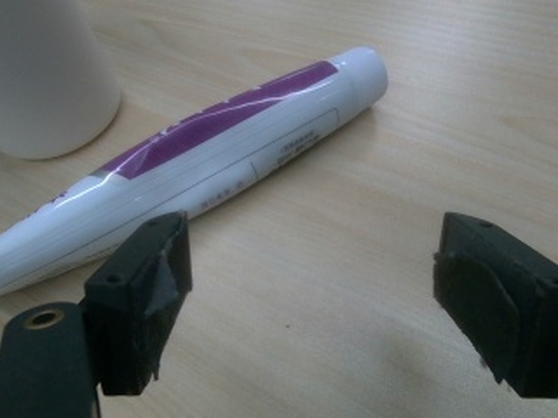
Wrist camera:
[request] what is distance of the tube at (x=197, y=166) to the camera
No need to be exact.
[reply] about 0.15 m
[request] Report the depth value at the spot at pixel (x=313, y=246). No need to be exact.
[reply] about 0.15 m
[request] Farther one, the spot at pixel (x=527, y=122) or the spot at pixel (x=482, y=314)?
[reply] the spot at pixel (x=527, y=122)
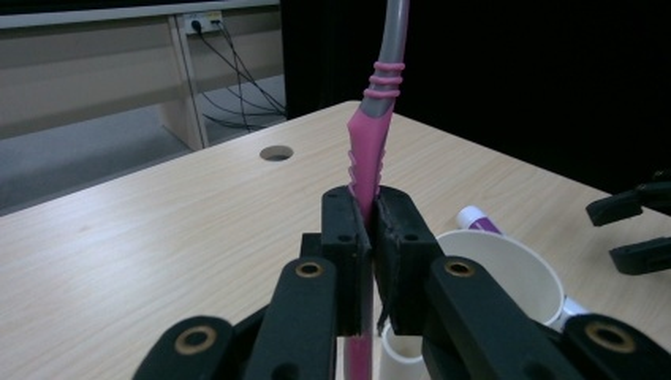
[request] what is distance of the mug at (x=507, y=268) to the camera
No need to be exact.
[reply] about 0.22 m
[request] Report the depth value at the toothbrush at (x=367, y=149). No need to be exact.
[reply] about 0.09 m
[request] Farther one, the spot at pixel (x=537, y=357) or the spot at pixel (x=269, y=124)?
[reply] the spot at pixel (x=269, y=124)
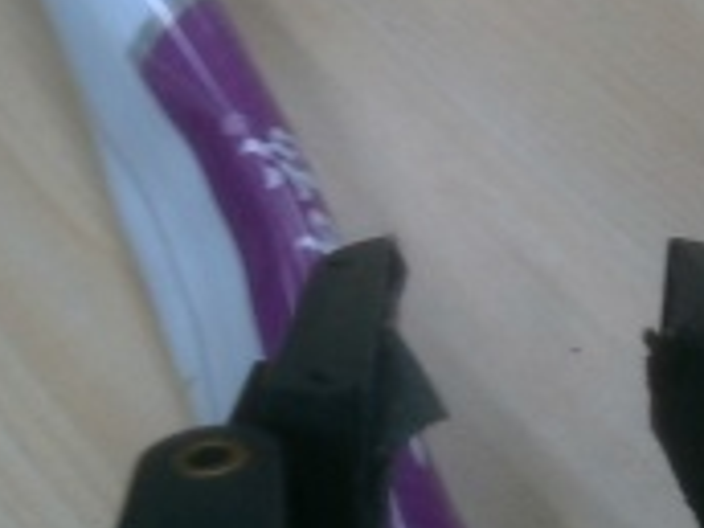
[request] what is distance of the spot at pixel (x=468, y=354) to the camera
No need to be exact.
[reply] about 0.15 m
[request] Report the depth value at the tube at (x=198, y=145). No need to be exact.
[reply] about 0.13 m
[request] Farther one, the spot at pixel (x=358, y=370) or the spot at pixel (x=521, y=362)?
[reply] the spot at pixel (x=521, y=362)
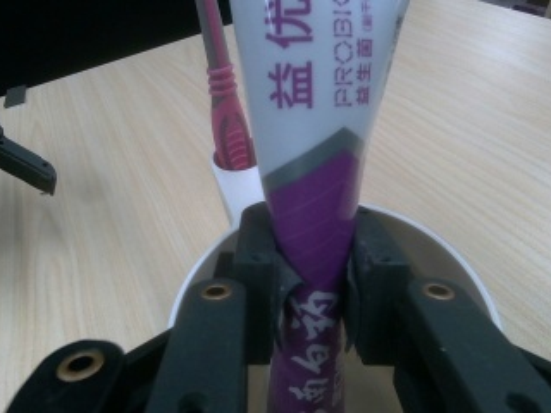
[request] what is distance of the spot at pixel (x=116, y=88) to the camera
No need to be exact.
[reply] about 0.39 m
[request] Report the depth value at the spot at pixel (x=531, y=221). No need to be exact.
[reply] about 0.22 m
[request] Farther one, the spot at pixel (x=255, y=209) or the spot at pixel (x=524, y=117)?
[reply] the spot at pixel (x=524, y=117)
